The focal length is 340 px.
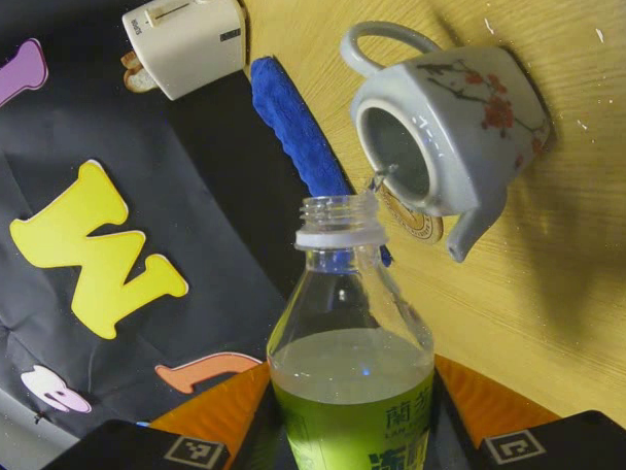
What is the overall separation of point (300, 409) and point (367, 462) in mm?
35

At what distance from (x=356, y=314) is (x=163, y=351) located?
685 millimetres

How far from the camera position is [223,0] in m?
0.302

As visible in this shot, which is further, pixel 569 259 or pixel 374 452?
pixel 569 259

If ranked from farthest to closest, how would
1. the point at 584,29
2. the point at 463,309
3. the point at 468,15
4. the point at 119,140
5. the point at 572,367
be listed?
the point at 119,140, the point at 463,309, the point at 572,367, the point at 468,15, the point at 584,29

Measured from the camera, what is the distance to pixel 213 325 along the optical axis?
0.624 meters

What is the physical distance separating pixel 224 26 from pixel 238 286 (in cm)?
49.5

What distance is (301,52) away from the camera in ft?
1.017

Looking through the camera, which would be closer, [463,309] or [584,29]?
[584,29]

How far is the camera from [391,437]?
88 millimetres

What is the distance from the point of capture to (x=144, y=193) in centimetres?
52.7

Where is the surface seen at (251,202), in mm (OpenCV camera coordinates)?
(-111, -65, 576)

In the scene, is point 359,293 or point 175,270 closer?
point 359,293

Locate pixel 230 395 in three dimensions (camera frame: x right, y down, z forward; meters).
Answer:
(-0.031, 0.065, 0.102)

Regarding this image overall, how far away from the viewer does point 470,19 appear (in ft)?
0.376

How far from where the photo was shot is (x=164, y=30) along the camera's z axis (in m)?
0.293

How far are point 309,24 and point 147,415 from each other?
3.278 feet

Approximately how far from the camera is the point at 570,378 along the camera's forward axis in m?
0.199

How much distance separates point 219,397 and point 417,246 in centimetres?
32.1

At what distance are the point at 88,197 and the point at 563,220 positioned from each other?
2.182 feet

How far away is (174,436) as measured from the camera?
68mm

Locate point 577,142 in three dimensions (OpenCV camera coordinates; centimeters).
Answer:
(12.1, -4.8, 10.9)

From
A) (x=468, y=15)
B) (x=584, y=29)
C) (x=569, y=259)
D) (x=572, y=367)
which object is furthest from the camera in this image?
(x=572, y=367)
